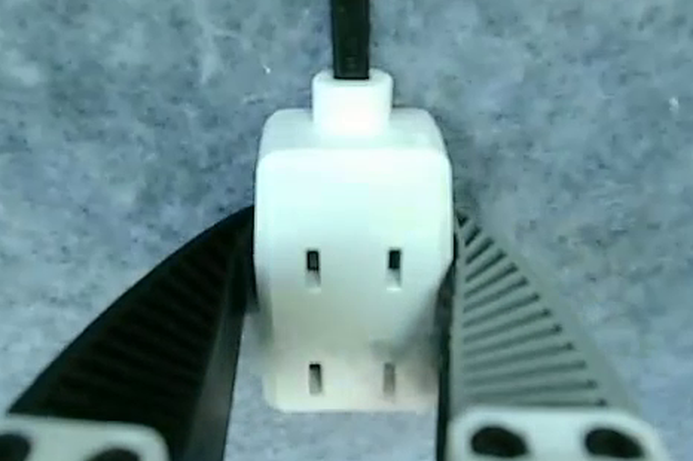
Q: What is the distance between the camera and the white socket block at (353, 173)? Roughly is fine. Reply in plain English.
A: About 4 inches.
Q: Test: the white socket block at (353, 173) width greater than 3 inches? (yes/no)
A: No
